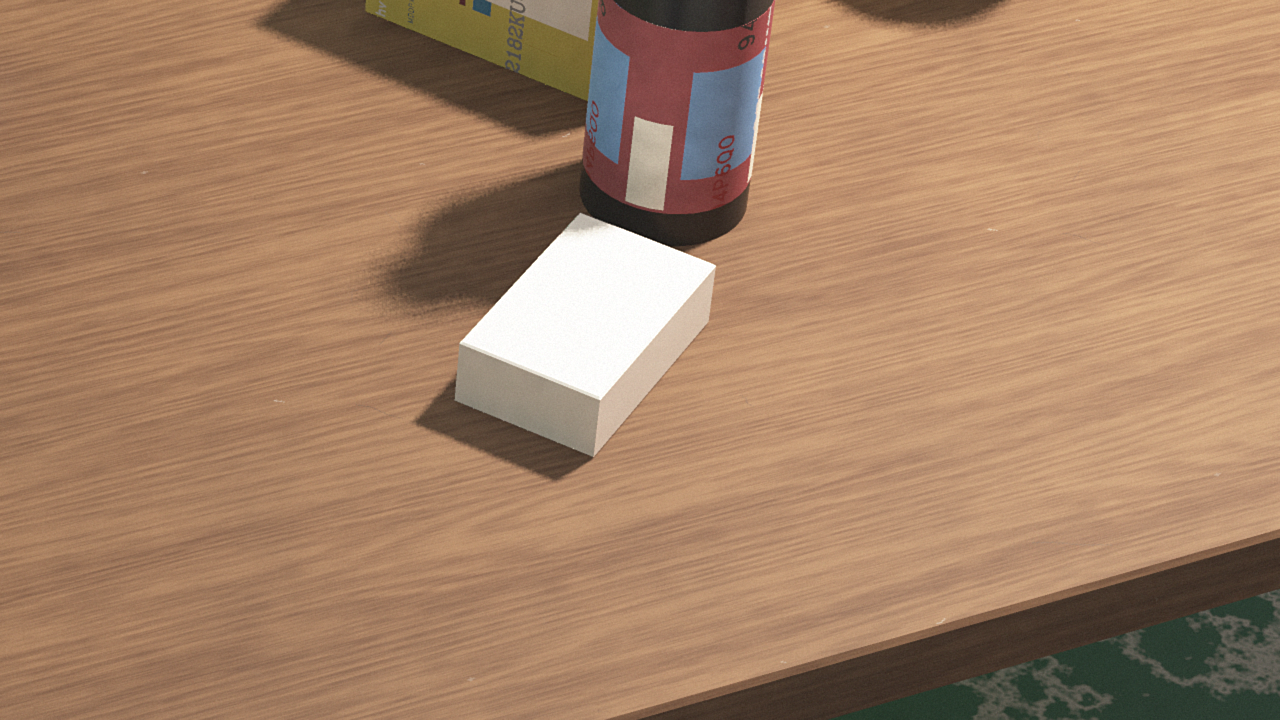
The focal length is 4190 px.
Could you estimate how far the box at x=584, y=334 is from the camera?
The depth is 1.45 m.
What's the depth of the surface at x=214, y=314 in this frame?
The depth is 1.48 m.
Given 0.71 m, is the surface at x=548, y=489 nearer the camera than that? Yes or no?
No.
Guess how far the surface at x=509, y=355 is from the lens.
Its depth is about 1.44 m.
